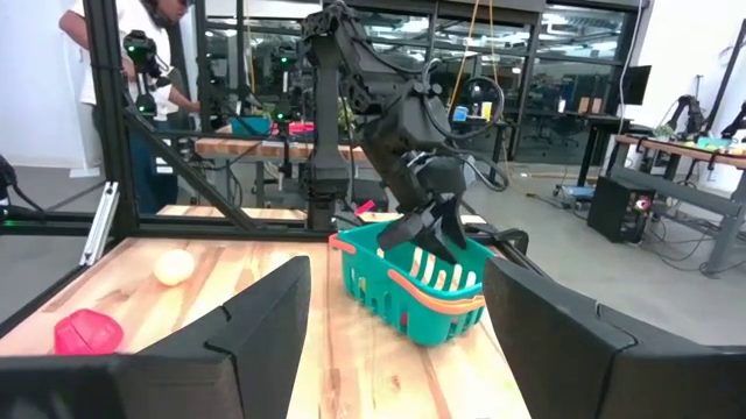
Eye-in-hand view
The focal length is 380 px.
Q1. Please say if the red ball located at (89, 333) is on the left or right of the tool. Reply in plain English.
A1. left

Q2. Please say if the basket located at (421, 292) is on the left or right of the tool. Reply in plain English.
A2. right

Q3. What's the along-axis gap between the gripper tips and the red ball located at (89, 333)? Reply in plain English.
A3. About 8.5 in.

